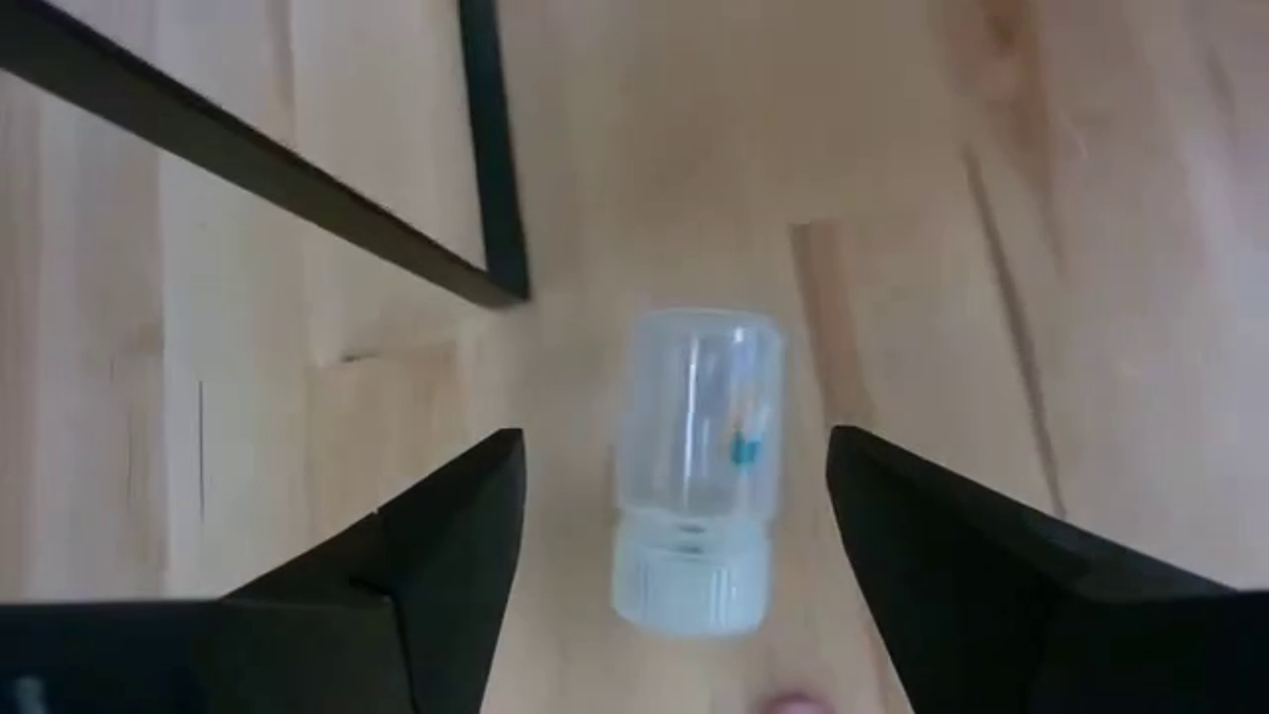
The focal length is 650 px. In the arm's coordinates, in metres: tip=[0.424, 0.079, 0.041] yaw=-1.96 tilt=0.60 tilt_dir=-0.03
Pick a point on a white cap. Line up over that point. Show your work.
White cap: pixel (689, 580)
Going straight down, the gripper lands at: (713, 465)
Gap right in the picture ≈ -0.006 m
Gap up in the picture ≈ -0.024 m
Picture right, in the arm's axes = (cos(yaw), sin(yaw)) = (cos(-1.96), sin(-1.96)) = (-0.379, -0.925)
Picture up, in the arm's axes = (-sin(yaw), cos(yaw)) = (0.925, -0.379)
Move = gap right * picture right + gap up * picture up = -0.006 * (-0.379, -0.925) + (-0.024) * (0.925, -0.379) = (-0.020, 0.015) m
New position = tip + move = (0.424, 0.079) + (-0.020, 0.015) = (0.404, 0.094) m
Distance to move = sqrt((-0.020)^2 + 0.015^2) = 0.025 m
Lined up before moving (within 0.02 m)? 0.025 >= 0.02, so no
